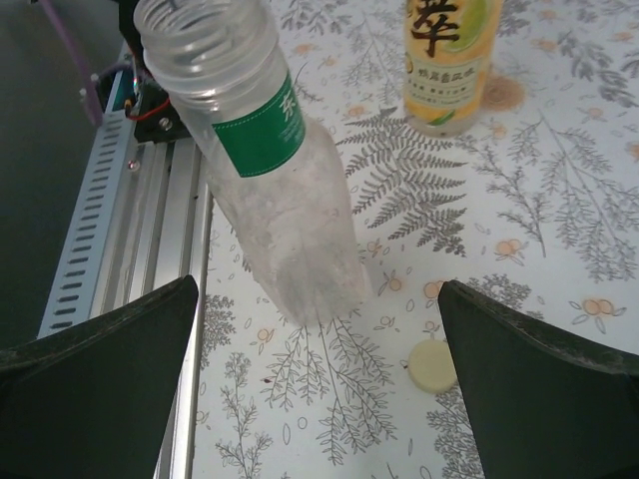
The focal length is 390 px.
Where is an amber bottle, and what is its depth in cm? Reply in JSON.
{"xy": [446, 60], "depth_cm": 26.2}
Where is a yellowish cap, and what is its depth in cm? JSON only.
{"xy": [432, 365], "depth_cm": 23.5}
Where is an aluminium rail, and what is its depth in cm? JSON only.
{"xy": [130, 249], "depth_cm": 32.4}
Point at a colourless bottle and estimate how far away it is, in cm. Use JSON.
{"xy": [280, 200], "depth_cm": 16.3}
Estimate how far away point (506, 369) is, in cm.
9.7
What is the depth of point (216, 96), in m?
0.125
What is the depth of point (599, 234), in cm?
26.3
